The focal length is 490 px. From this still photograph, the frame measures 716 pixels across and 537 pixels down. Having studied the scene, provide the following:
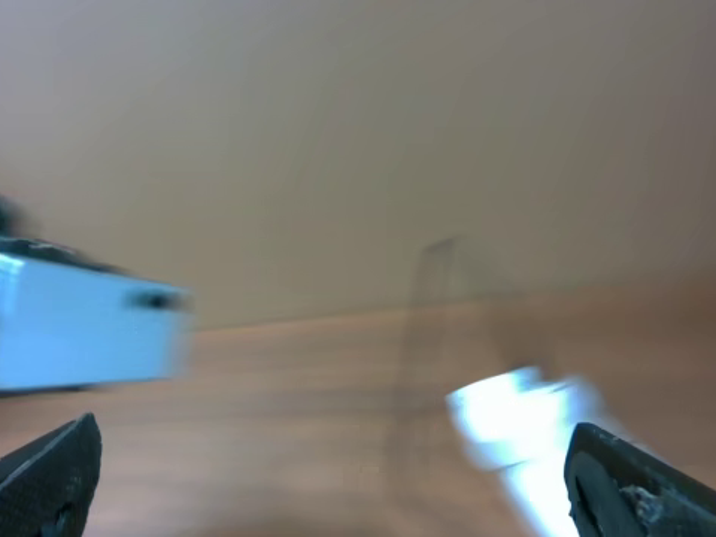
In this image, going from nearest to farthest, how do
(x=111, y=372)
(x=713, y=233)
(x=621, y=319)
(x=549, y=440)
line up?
(x=111, y=372)
(x=549, y=440)
(x=621, y=319)
(x=713, y=233)

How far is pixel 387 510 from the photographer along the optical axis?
0.357m

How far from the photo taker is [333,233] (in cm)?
67.0

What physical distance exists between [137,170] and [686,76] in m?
0.699

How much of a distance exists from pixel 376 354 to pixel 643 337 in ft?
0.902

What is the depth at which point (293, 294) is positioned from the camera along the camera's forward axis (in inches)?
28.73

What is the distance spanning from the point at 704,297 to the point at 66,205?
2.940 ft

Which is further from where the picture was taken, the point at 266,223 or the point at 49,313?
the point at 266,223

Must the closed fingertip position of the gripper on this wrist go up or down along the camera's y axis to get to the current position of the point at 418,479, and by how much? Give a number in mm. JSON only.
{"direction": "down", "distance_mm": 129}

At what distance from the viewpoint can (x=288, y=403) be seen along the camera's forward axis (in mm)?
532

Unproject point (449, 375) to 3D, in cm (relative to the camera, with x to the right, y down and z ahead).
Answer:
(9.3, 10.9, 50.0)

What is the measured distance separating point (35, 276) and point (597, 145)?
1.775ft

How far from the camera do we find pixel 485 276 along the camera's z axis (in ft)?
2.088

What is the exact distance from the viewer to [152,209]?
737 mm

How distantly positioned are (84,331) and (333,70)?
0.430 meters

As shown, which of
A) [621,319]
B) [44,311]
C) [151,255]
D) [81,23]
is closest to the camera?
[44,311]

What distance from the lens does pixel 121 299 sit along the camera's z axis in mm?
307

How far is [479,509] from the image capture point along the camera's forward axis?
1.108 feet

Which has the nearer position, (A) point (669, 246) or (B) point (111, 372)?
(B) point (111, 372)

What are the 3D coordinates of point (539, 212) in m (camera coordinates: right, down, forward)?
(0.215, -0.067, 0.586)

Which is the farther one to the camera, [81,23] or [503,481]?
[81,23]

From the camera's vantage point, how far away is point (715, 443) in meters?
0.338

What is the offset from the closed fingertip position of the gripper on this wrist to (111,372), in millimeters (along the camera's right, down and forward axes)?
(-152, 32, 205)

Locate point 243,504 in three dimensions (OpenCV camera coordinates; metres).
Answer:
(-0.096, 0.198, 0.399)

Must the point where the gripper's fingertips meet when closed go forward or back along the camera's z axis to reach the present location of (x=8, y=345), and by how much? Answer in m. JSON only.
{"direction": "forward", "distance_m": 0.141}

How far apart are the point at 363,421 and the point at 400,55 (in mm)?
403

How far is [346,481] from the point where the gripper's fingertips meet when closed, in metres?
0.331
